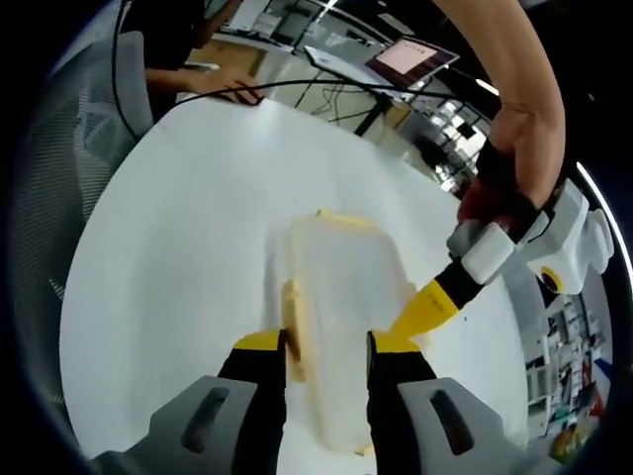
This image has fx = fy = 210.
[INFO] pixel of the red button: no red button visible
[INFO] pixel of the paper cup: not found
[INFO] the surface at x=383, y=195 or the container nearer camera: the container
